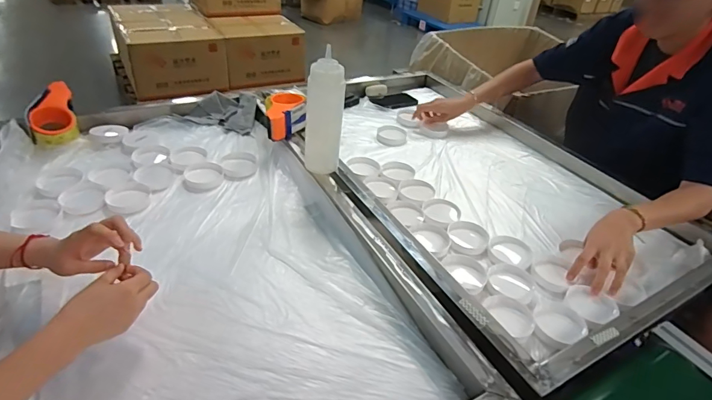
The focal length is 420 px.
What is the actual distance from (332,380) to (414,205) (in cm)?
40.5

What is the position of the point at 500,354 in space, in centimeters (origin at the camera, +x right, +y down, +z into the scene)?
(19.2, 20.5, 55.4)

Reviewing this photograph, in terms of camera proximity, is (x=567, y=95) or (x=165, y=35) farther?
(x=165, y=35)

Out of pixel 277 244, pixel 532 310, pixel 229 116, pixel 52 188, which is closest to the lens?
pixel 532 310

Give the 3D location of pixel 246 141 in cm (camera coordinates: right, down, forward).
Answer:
(-26.9, -14.4, 102.1)

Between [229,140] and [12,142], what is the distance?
42.9 centimetres

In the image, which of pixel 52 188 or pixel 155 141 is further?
pixel 155 141

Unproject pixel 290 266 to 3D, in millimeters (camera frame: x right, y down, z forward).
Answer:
(-109, 111, 696)

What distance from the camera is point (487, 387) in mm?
513

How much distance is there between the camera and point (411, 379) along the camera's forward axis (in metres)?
0.552

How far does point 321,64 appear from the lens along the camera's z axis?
0.759 meters

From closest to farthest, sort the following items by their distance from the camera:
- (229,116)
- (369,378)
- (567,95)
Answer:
1. (369,378)
2. (229,116)
3. (567,95)

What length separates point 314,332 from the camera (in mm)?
596

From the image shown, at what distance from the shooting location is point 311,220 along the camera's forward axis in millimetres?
796

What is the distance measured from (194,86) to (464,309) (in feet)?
8.370

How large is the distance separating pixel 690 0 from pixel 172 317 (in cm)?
108.9

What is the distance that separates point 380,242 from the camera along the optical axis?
710 mm

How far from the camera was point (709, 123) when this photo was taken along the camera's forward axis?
2.867 feet

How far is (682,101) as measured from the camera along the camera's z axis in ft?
3.013

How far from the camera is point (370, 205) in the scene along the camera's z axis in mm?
792

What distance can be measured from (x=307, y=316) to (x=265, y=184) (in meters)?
0.353

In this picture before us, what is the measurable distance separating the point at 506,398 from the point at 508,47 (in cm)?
165.6

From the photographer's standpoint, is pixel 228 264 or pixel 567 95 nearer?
pixel 228 264
